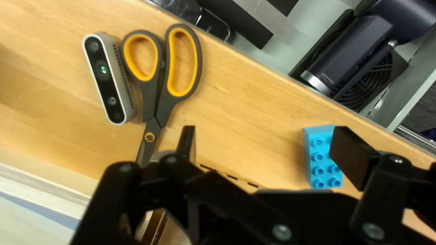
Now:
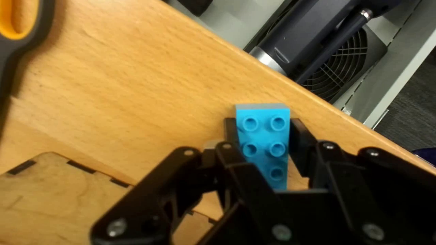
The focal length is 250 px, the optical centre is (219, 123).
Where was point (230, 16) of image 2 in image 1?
[284, 45]
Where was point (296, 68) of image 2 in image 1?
[338, 84]
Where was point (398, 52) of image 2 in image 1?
[418, 67]
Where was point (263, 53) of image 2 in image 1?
[313, 76]
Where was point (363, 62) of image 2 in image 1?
[389, 75]
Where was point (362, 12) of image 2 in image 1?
[389, 42]
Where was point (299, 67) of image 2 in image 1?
[340, 83]
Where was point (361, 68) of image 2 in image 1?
[387, 79]
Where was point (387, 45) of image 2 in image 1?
[408, 61]
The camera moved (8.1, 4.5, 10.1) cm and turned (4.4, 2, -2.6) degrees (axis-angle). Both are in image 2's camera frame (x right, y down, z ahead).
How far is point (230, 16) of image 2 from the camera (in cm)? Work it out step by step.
In image 1: (284, 45)
Lens distortion: small
With the camera's turn undone = (284, 45) rotated by (-4.4, -2, 2.6) degrees = (276, 69)
Parallax in y = 69 − 16 = 53 px
Pixels from centre = 69 − 123 = -54 px
Depth = (focal length × move down − pixels from centre × move ahead) / parallax = (250 × 4.5 − (-54) × 10.1) / 53 = (1125 − (-545.4)) / 53 = 1670.4 / 53 = 31.5 cm
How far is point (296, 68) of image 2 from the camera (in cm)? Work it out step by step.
In image 1: (338, 84)
Lens distortion: small
With the camera's turn undone = (338, 84) rotated by (-4.4, -2, 2.6) degrees = (328, 109)
Parallax in y = 109 − 68 = 41 px
Pixels from centre = 109 − 123 = -14 px
Depth = (focal length × move down − pixels from centre × move ahead) / parallax = (250 × 4.5 − (-14) × 10.1) / 41 = (1125 − (-141.4)) / 41 = 1266.4 / 41 = 30.9 cm
